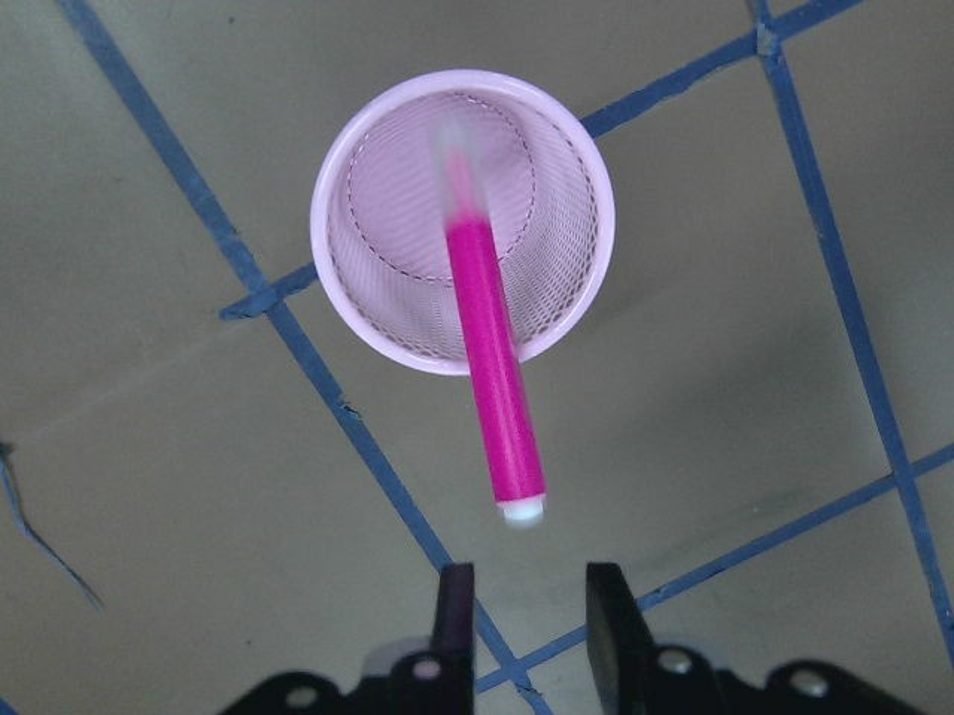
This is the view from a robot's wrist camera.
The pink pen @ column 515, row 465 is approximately 1.4 cm in width.
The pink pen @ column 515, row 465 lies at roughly 18.7 cm from the camera.
